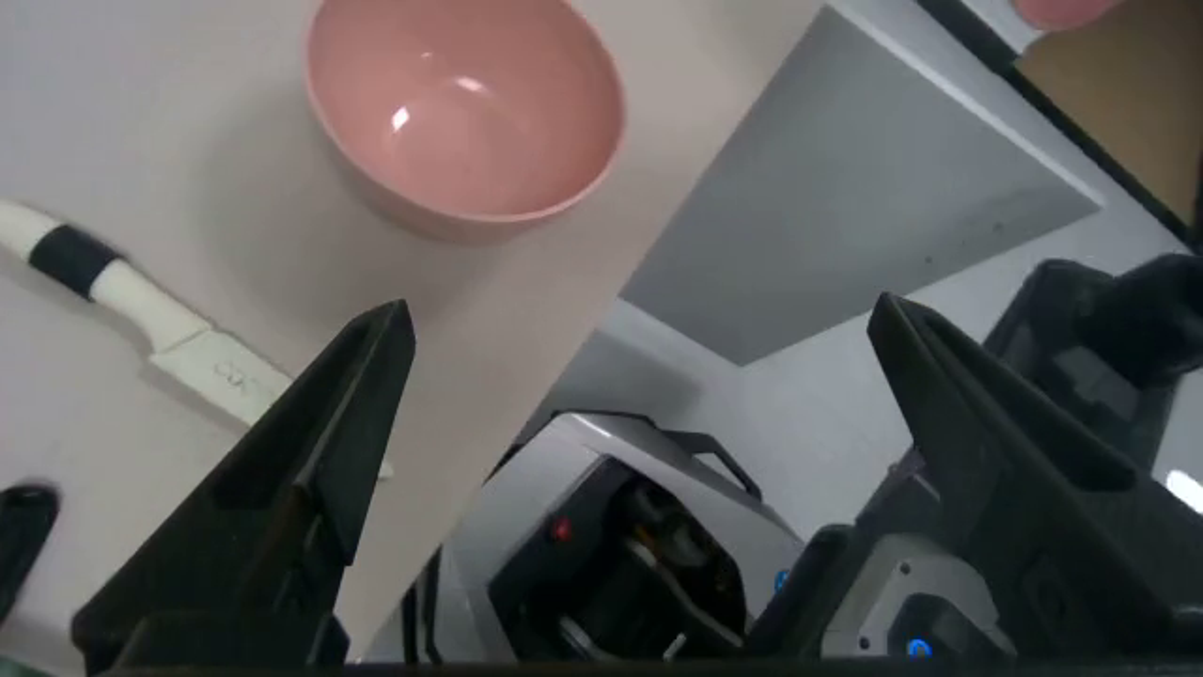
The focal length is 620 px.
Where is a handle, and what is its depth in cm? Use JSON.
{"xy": [47, 243], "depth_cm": 26.0}
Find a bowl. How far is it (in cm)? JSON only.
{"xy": [465, 87], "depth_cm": 35.0}
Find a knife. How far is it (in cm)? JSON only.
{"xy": [198, 354], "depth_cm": 27.2}
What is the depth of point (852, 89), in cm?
63.9
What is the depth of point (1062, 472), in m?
0.081
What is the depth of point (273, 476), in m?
0.082
